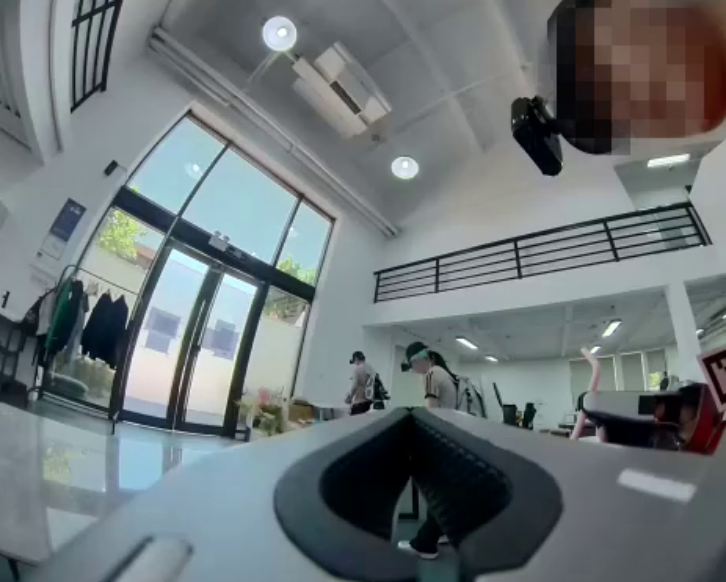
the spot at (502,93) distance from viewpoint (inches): 118
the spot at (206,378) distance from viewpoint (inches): 115
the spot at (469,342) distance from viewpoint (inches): 197
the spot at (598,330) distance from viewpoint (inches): 133
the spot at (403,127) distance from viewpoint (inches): 159
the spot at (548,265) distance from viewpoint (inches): 113
